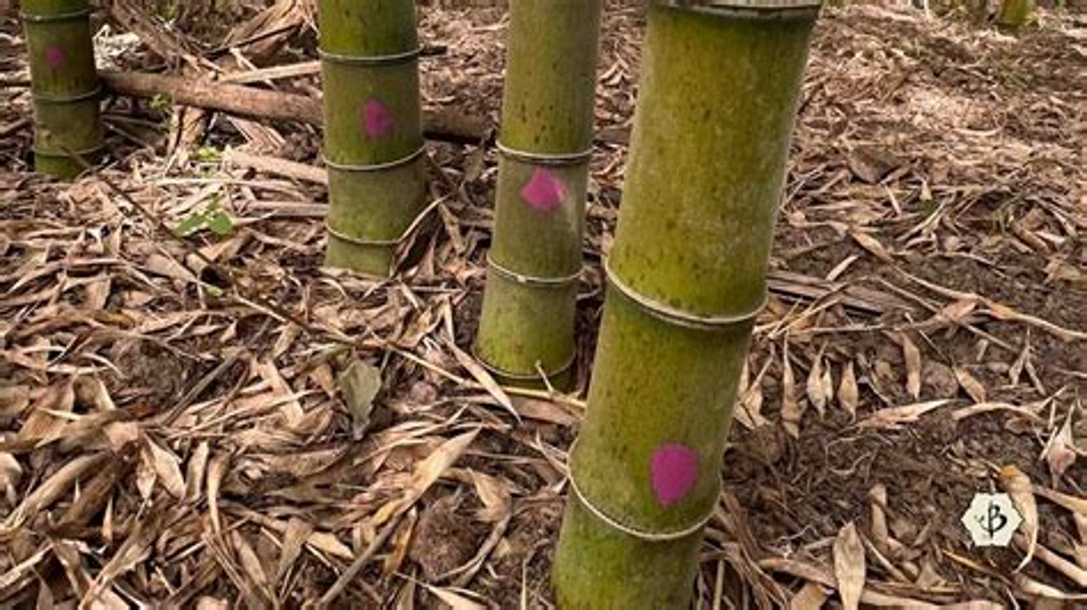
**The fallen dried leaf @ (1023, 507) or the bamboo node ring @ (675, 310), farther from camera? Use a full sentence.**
Between the fallen dried leaf @ (1023, 507) and the bamboo node ring @ (675, 310), the one lying at greater depth is the fallen dried leaf.

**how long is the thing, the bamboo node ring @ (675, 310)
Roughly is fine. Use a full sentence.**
From one end to the other, the bamboo node ring @ (675, 310) is roughly 0.1 m.

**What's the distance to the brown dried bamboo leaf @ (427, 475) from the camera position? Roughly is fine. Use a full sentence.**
In camera coordinates, the brown dried bamboo leaf @ (427, 475) has a depth of 1.2 m.

